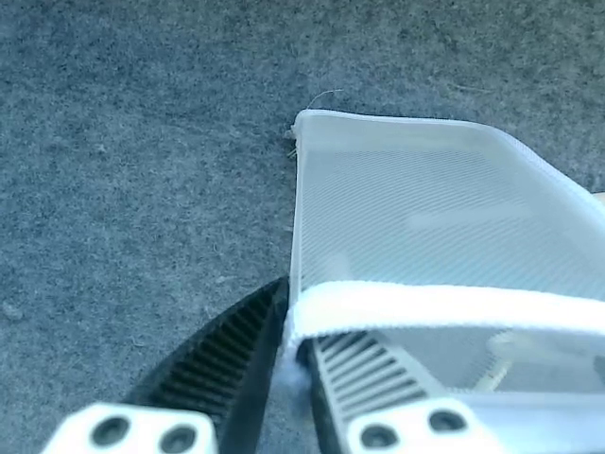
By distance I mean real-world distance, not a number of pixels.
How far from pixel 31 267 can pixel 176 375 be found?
0.25 metres

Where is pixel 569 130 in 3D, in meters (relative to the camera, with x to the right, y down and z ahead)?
(0.174, -0.062, 0.281)

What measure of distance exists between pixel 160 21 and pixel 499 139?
0.23 m

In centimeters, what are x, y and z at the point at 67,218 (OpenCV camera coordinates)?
(-15.6, -0.5, 28.3)

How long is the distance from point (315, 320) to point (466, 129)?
22.5 centimetres

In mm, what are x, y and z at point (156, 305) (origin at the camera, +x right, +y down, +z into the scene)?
(-98, 53, 283)

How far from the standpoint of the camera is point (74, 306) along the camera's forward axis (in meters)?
0.28

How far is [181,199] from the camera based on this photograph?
0.28 meters

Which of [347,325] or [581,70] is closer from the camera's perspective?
[347,325]

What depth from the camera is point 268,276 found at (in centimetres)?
28.3

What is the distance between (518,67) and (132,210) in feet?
0.89

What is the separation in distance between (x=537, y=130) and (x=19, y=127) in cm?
34.1

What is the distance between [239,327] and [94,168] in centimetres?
22.7

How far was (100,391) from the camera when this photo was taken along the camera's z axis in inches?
11.15

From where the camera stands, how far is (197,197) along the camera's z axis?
28.3cm

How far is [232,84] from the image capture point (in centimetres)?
28.3

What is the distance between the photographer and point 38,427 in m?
0.28

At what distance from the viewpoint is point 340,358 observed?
0.304ft

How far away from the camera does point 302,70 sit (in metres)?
0.28

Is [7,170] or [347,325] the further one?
[7,170]
